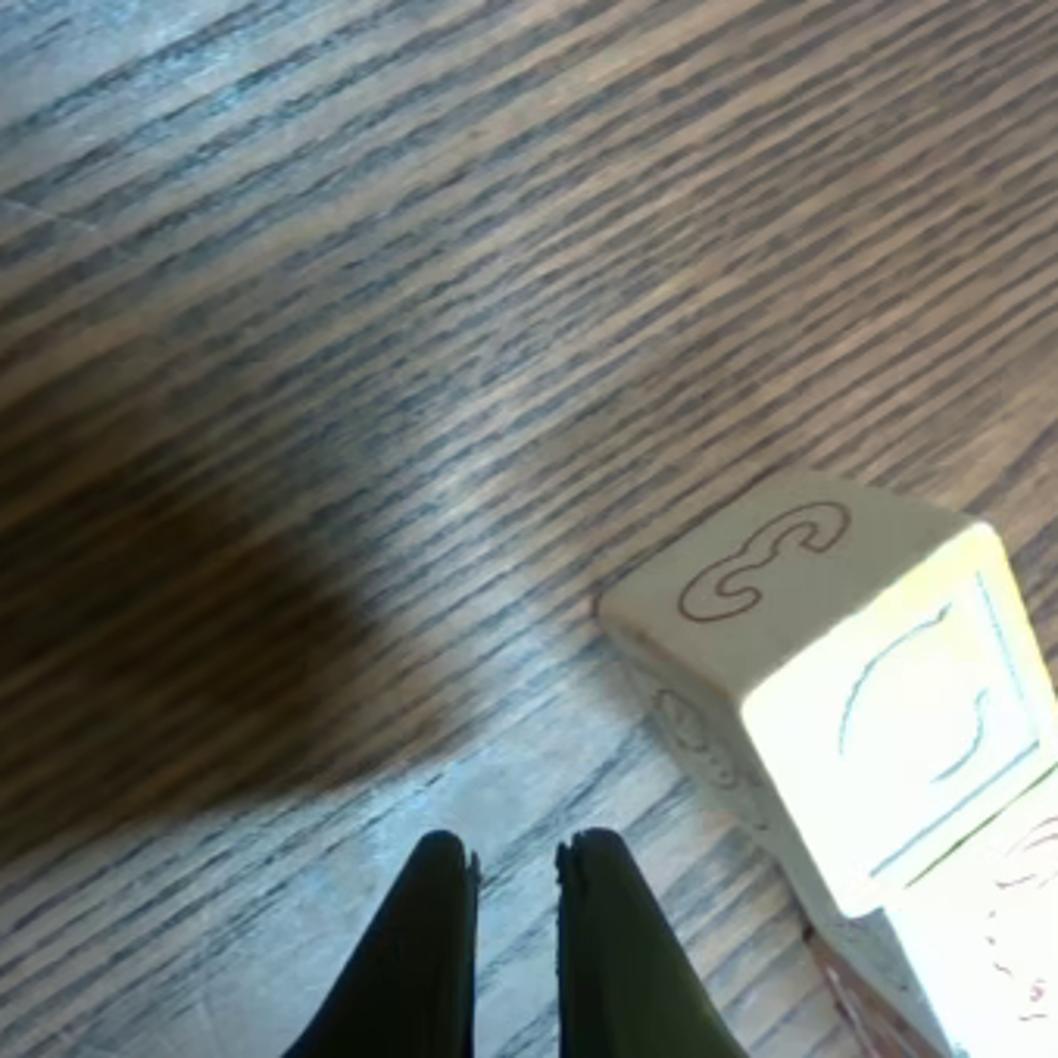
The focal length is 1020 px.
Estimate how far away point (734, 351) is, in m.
0.11
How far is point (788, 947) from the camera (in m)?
0.14
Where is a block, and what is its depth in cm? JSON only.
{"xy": [819, 628], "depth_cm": 8.8}
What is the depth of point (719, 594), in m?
0.10
